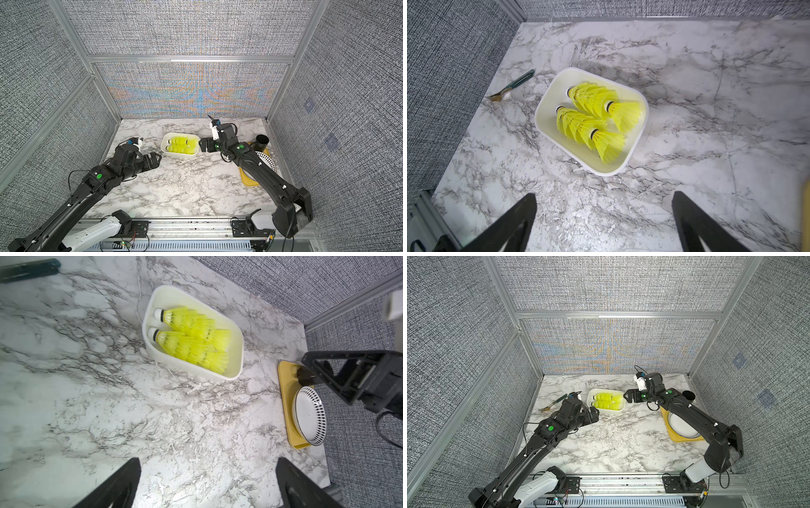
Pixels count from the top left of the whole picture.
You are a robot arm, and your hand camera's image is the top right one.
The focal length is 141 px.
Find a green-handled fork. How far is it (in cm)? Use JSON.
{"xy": [511, 87], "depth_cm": 48.8}
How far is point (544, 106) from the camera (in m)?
0.343
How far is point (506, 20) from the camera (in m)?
0.596
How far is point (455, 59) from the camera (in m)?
0.497
